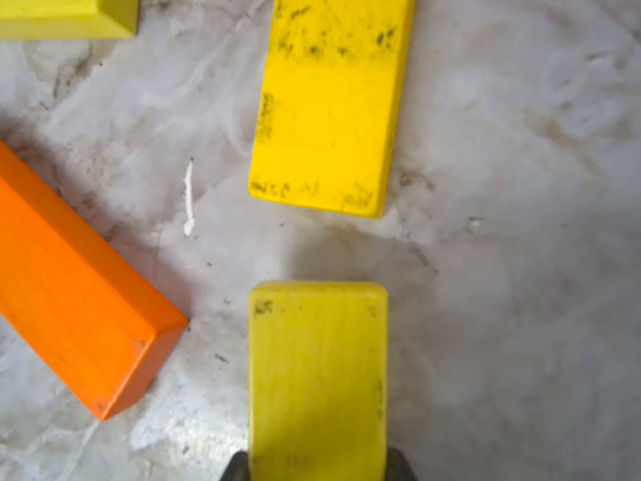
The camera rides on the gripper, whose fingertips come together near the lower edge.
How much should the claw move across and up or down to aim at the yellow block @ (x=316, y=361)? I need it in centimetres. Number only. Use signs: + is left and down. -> (0.1, -3.2)
